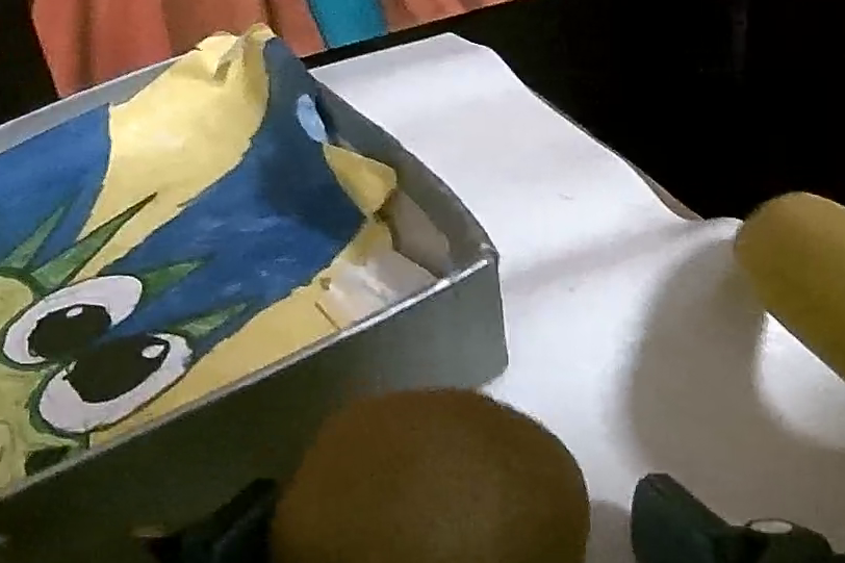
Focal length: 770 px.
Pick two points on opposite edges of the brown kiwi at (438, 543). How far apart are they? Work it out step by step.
Real span ≈ 5.4 cm
Edges: (270, 543), (586, 543)
Span in pixels = 586 - 270 = 316 px
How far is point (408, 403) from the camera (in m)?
0.134
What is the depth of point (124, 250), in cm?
27.2
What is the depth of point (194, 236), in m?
0.271
